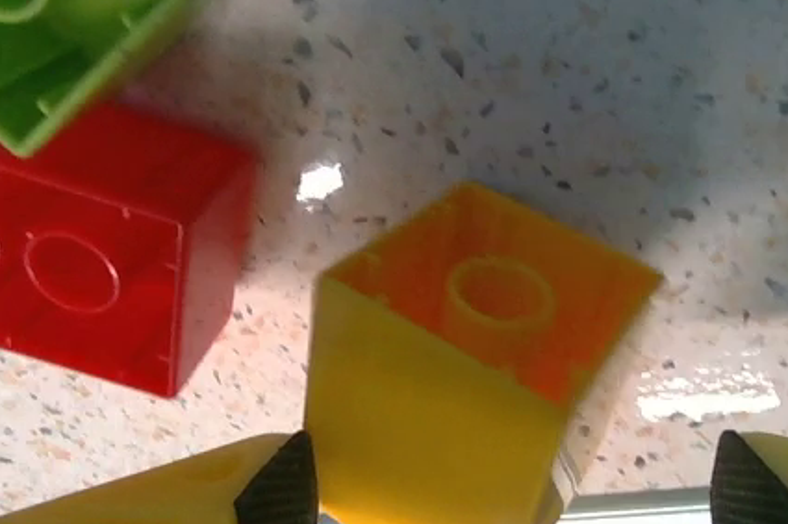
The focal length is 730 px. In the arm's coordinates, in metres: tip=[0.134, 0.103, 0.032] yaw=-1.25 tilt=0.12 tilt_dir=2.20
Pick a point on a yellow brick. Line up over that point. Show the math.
Yellow brick: at (445, 452)
Spot straight below the gripper: (514, 469)
Offset right in the image ≈ -0.008 m
Offset up in the image ≈ 0.009 m
Image right, in the arm's axes = (cos(yaw), sin(yaw)) = (cos(-1.25), sin(-1.25)) = (0.315, -0.949)
Image up, in the arm's axes = (-sin(yaw), cos(yaw)) = (0.949, 0.315)
Move = offset right · image right + offset up · image up = -0.008 · (0.315, -0.949) + 0.009 · (0.949, 0.315) = (0.006, 0.010) m
New position = tip + move = (0.134, 0.103) + (0.006, 0.010) = (0.140, 0.113) m
Length of the move = √(0.006² + 0.010²) = 0.012 m
Lined up before the move (within 0.02 m)? 0.012 < 0.02, so yes
